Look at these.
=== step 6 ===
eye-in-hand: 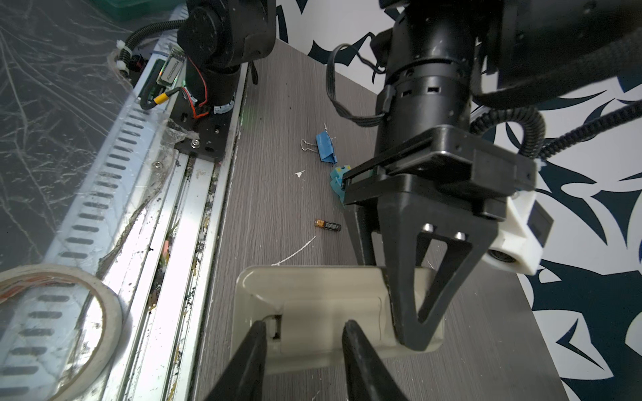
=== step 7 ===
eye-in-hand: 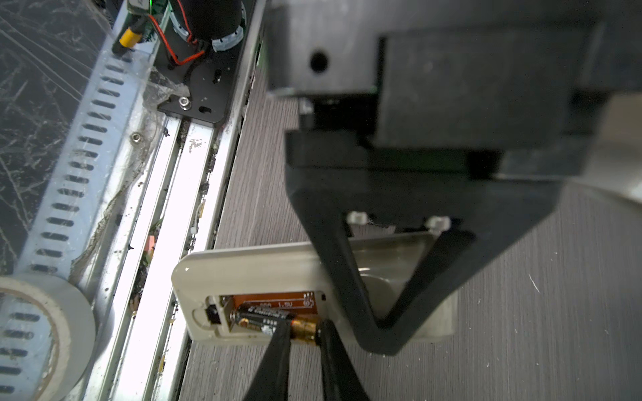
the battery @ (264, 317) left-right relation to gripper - left
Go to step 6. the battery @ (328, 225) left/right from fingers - right: 3.5 cm
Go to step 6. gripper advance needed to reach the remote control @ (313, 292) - 2.2 cm
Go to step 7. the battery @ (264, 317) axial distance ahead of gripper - 0.9 cm
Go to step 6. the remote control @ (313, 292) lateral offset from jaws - right: 0.5 cm
